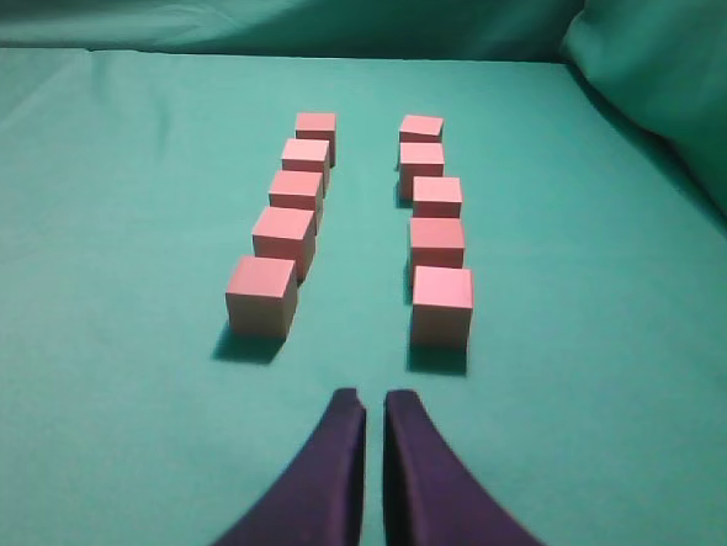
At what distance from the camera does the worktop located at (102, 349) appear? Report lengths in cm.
30.6 cm

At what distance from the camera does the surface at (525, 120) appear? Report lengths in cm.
52.1 cm

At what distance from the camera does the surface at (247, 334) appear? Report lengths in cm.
31.3 cm

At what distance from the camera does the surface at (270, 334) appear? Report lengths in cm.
31.2 cm

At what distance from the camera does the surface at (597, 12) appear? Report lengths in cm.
58.7 cm

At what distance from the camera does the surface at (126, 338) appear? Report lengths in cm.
31.2 cm

